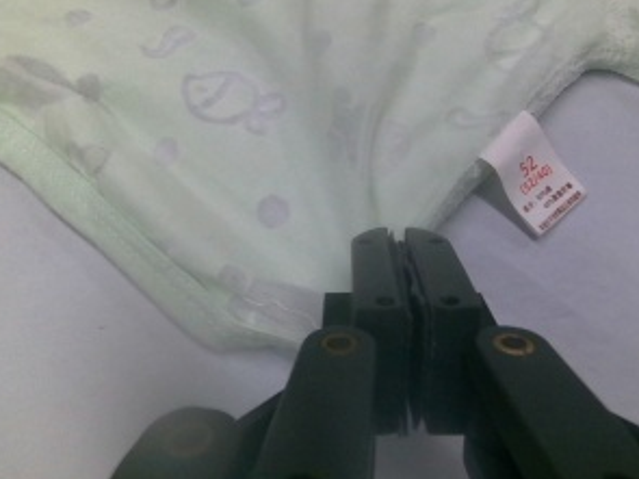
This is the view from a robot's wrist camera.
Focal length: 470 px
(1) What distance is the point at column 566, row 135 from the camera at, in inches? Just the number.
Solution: 5.1
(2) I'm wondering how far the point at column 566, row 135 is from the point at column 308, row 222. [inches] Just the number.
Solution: 3.2
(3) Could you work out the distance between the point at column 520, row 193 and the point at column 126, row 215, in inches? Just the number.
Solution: 3.8
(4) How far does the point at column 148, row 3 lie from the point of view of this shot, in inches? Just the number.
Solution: 6.3
